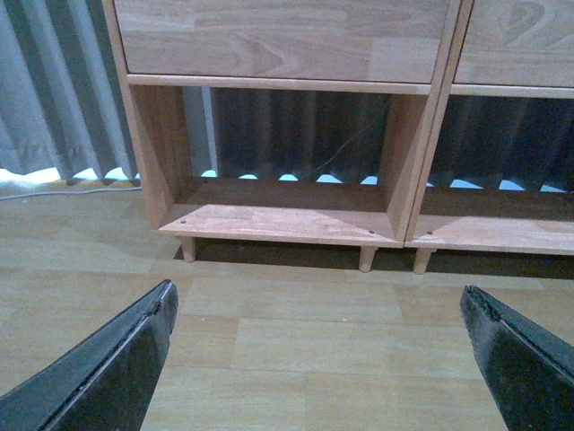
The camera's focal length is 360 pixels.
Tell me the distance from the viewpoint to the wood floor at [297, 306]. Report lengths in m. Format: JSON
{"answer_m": 0.819}
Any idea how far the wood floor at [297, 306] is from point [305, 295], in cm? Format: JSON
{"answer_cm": 4.0}
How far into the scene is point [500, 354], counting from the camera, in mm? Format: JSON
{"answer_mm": 85}
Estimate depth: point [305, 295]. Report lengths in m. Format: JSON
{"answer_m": 0.848}
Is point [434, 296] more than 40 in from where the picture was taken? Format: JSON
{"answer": false}
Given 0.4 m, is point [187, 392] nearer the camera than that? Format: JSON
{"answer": false}
